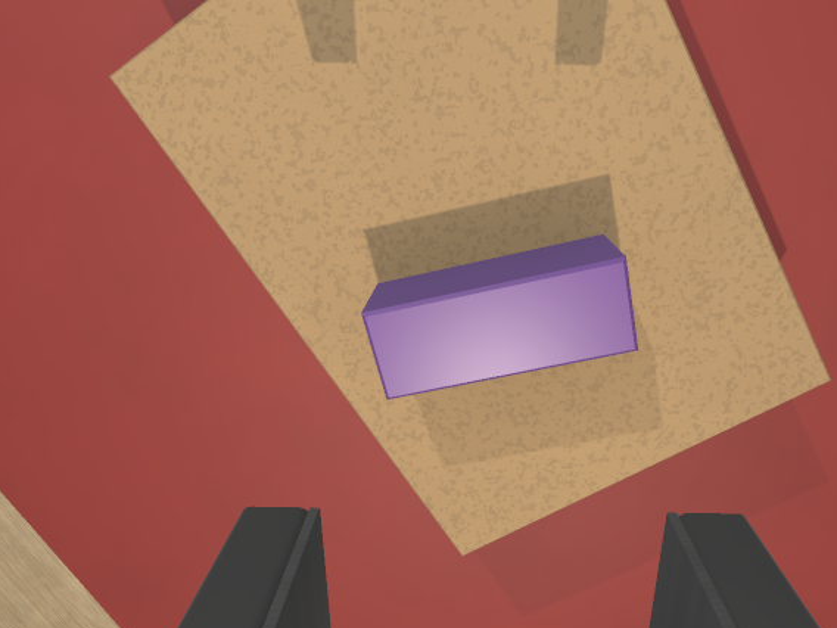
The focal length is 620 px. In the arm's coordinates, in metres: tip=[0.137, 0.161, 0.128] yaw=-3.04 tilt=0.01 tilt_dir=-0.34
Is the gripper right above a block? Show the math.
Block: pixel (501, 317)
Where the gripper would land: (482, 331)
Error right in the image ≈ 0.005 m
Error up in the image ≈ 0.004 m
Image right, in the arm's axes = (cos(yaw), sin(yaw)) = (cos(-3.04), sin(-3.04)) = (-0.995, -0.101)
Image up, in the arm's axes = (-sin(yaw), cos(yaw)) = (0.101, -0.995)
Move = error right × image right + error up × image up = 0.005 × (-0.995, -0.101) + 0.004 × (0.101, -0.995) = (-0.005, -0.004) m
Goal = tip + move = (0.137, 0.161) + (-0.005, -0.004) = (0.132, 0.157) m
Distance to move = √((-0.005)² + (-0.004)²) = 0.006 m
Lined up (within 0.02 m)? 0.006 < 0.02, so yes
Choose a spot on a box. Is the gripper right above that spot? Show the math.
Box: pixel (475, 173)
Where the gripper would land: (482, 331)
Error right in the image ≈ -0.003 m
Error up in the image ≈ 0.041 m
Image right, in the arm's axes = (cos(yaw), sin(yaw)) = (cos(-3.04), sin(-3.04)) = (-0.995, -0.101)
Image up, in the arm's axes = (-sin(yaw), cos(yaw)) = (0.101, -0.995)
Move = error right × image right + error up × image up = -0.003 × (-0.995, -0.101) + 0.041 × (0.101, -0.995) = (0.007, -0.040) m
Goal = tip + move = (0.137, 0.161) + (0.007, -0.040) = (0.144, 0.121) m
Distance to move = √(0.007² + (-0.040)²) = 0.041 m
Lined up (within 0.02 m)? 0.041 ≥ 0.02, so no
